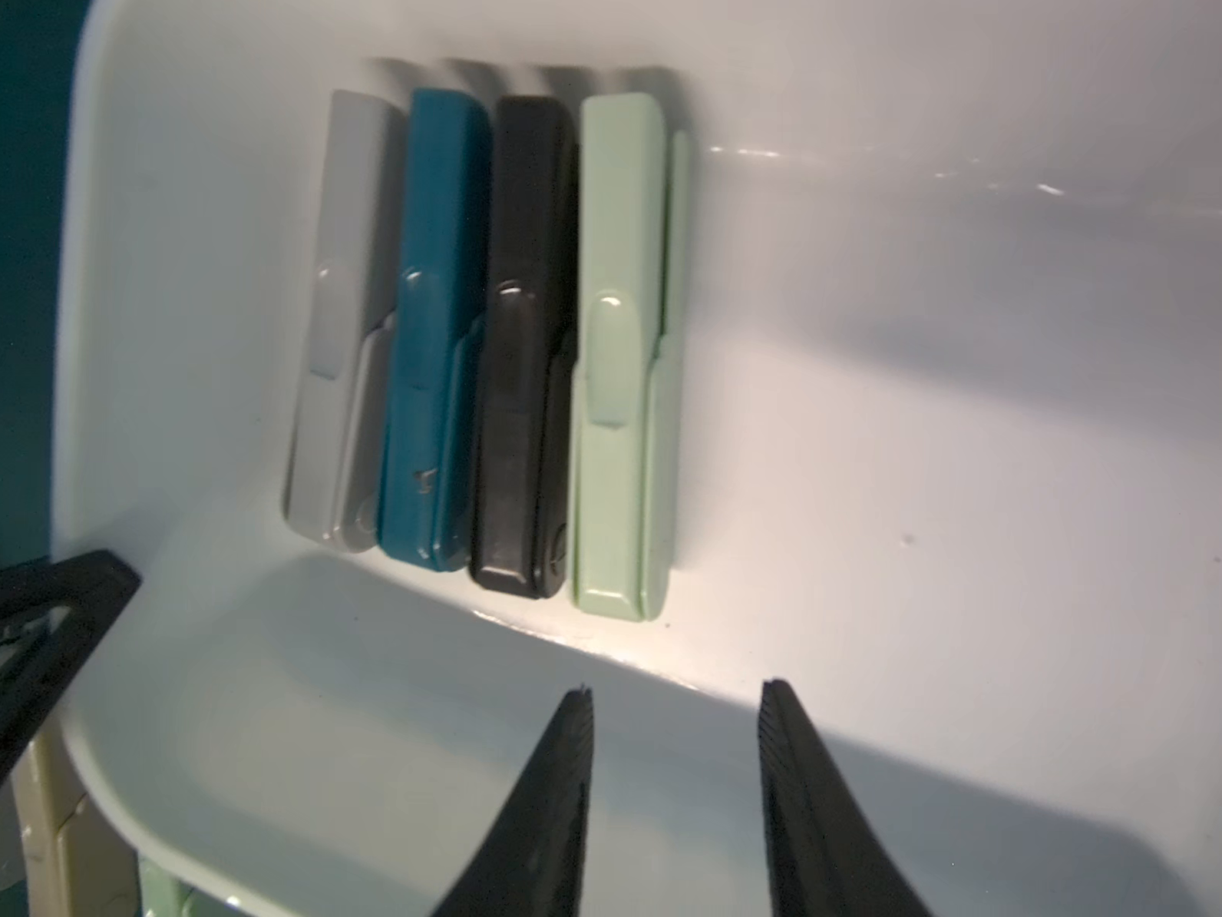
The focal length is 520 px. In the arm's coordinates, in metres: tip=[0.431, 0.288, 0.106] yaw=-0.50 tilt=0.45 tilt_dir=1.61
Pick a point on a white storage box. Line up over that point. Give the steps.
White storage box: pixel (1035, 492)
Where the gripper would land: (726, 585)
Error right in the picture ≈ 0.090 m
Error up in the picture ≈ 0.034 m
Picture right, in the arm's axes = (cos(yaw), sin(yaw)) = (cos(-0.50), sin(-0.50)) = (0.878, -0.479)
Picture up, in the arm's axes = (-sin(yaw), cos(yaw)) = (0.479, 0.878)
Move = error right × picture right + error up × picture up = 0.090 × (0.878, -0.479) + 0.034 × (0.479, 0.878) = (0.095, -0.013) m
Target = tip + move = (0.431, 0.288) + (0.095, -0.013) = (0.526, 0.275) m
Distance to move = √(0.095² + (-0.013)²) = 0.096 m
Lined up before moving (within 0.02 m)? 0.096 ≥ 0.02, so no
